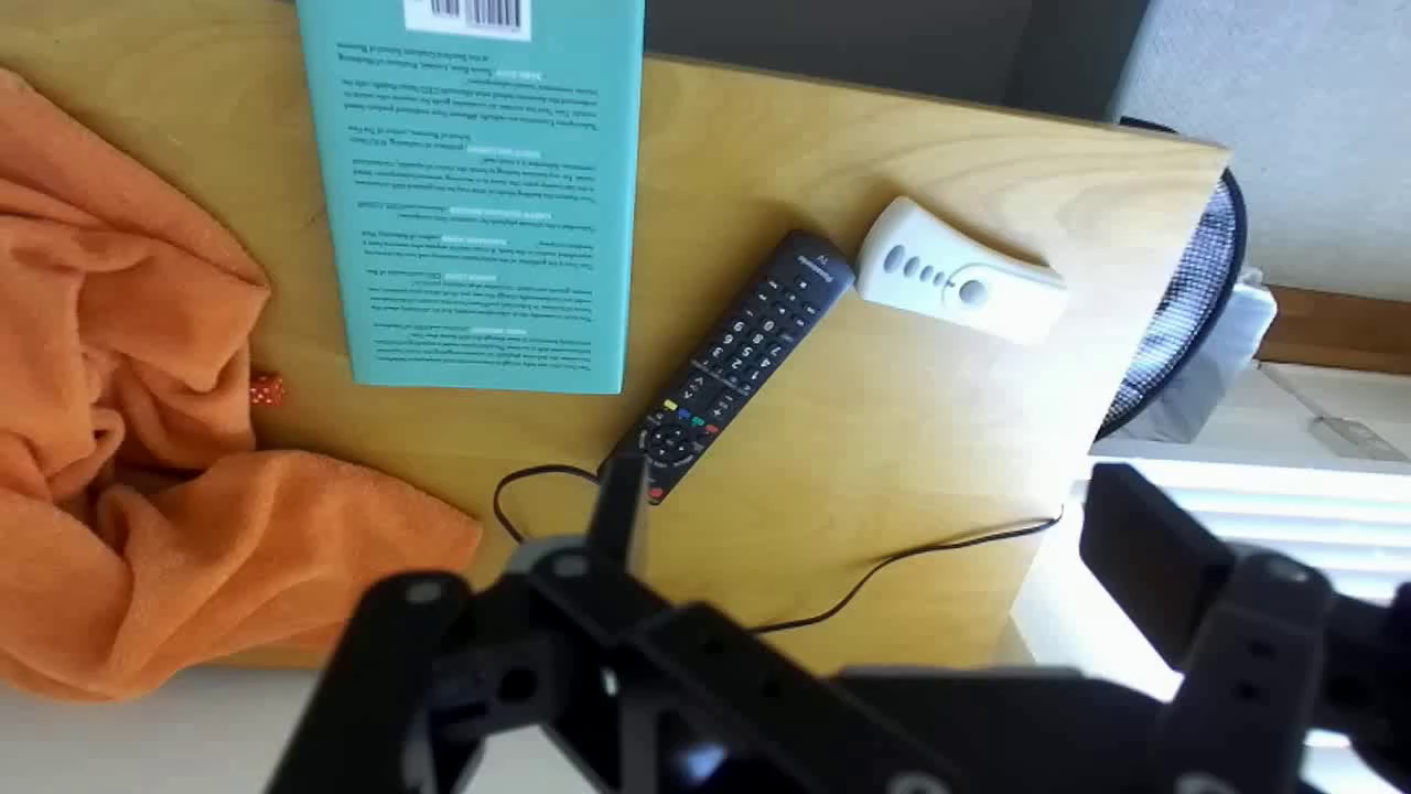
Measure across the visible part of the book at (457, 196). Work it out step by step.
Physical size ≈ 15.9 cm
Edge pixels: (326, 196), (634, 196)
Apparent size = 634 - 326 = 308 px
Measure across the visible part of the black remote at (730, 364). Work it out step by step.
Physical size ≈ 4.6 cm
Edge pixels: (704, 341), (759, 388)
Apparent size = √((759 - 704)² + (388 - 341)²) = 72 px
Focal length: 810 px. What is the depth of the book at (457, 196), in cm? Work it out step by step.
Depth = focal length × physical size / apparent size = 810 × 15.9 / 308 = 41.8 cm
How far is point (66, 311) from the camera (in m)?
0.403
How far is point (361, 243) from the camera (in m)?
0.434
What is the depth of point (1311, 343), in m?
1.452
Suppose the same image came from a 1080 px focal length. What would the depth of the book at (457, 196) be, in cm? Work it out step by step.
Depth = focal length × physical size / apparent size = 1080 × 15.9 / 308 = 55.8 cm
